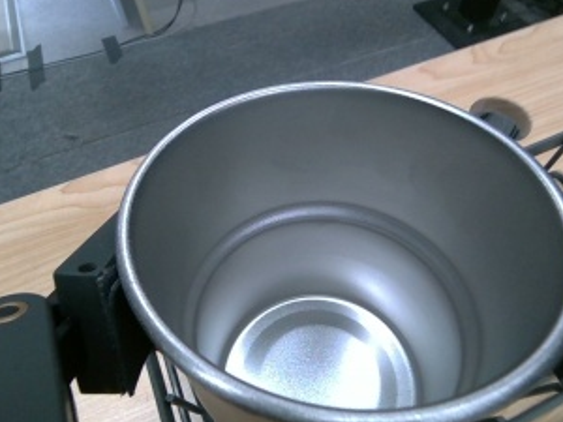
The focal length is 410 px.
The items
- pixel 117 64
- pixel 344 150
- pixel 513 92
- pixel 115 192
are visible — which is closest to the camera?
pixel 344 150

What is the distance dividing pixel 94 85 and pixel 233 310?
4.536ft

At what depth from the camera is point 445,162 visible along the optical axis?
3.76 inches

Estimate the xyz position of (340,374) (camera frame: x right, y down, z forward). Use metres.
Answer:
(0.017, 0.046, 0.115)

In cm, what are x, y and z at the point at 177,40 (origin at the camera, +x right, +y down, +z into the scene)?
(-35.5, -58.4, 139.5)

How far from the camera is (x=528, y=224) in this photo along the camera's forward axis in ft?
0.264

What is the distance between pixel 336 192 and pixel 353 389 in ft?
0.179

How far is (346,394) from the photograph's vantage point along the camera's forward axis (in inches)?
4.32

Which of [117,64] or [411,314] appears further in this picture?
[117,64]

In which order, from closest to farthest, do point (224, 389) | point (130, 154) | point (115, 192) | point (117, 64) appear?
point (224, 389) → point (115, 192) → point (130, 154) → point (117, 64)

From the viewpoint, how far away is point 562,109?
33.0cm

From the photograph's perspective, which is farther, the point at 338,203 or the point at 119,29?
the point at 119,29

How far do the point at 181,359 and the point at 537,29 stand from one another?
46.0cm

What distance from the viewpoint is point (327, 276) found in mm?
128

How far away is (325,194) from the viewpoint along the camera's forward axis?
4.54 inches

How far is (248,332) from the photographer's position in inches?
4.93

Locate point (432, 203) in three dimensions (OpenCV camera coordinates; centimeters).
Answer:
(3.8, -0.2, 10.2)

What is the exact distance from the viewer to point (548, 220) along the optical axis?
0.075 m

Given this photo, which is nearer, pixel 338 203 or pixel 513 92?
pixel 338 203

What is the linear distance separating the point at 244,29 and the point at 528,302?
58.77 inches

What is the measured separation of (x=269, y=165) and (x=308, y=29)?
1437 mm

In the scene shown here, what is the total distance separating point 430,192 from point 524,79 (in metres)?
0.322

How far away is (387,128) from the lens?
0.099 meters
